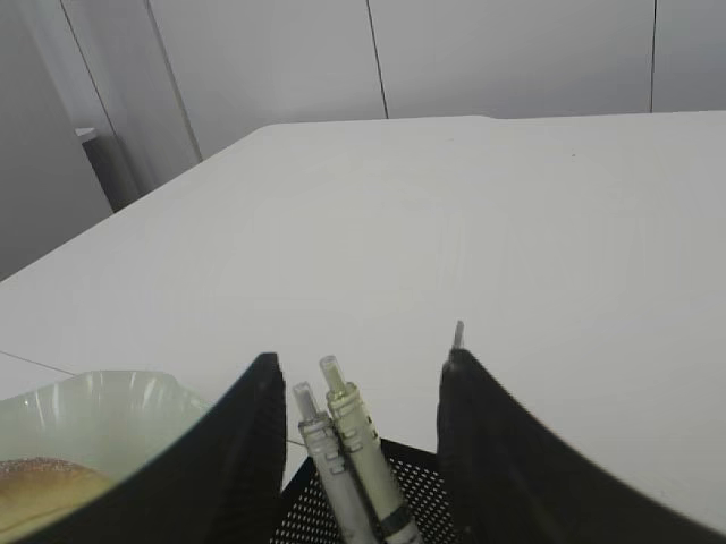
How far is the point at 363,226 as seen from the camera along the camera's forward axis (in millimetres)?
591

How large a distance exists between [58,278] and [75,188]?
2.370 ft

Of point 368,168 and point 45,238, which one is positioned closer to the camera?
point 368,168

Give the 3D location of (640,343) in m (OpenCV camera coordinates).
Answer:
(0.175, 0.060, 0.357)

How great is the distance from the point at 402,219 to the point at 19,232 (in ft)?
3.163

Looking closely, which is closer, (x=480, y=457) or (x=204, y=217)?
(x=480, y=457)

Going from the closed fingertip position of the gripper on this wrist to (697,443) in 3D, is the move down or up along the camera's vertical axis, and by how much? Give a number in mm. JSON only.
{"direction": "down", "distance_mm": 73}

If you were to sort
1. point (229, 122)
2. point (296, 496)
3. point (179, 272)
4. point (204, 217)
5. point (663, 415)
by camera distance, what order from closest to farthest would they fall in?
point (296, 496) → point (663, 415) → point (179, 272) → point (204, 217) → point (229, 122)

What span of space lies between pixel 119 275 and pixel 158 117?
796 mm

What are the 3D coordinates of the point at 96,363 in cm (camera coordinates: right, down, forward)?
(-22.4, 9.4, 46.9)

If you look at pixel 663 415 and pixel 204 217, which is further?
pixel 204 217

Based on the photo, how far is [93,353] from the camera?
1.590 ft

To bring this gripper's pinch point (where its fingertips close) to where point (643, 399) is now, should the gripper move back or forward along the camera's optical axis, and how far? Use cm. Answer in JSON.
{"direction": "forward", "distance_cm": 19.7}

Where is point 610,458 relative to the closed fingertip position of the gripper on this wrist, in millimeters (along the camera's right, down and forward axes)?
(127, 82, 167)

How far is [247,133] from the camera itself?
1.133 meters

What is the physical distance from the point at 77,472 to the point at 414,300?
0.848 feet

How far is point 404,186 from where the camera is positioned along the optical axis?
66.2 cm

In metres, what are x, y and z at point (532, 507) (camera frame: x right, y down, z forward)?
(0.020, 0.030, 0.066)

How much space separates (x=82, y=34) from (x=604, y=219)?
1277 mm

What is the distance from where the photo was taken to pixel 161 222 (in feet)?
2.385

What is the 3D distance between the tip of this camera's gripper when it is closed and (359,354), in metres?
0.289

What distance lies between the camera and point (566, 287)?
42.5 centimetres

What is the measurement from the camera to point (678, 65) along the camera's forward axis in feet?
2.384

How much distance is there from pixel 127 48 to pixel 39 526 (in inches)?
46.34

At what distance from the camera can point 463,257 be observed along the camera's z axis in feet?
1.621

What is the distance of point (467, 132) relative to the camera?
78.3 cm

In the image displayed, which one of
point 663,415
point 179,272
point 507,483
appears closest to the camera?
point 507,483
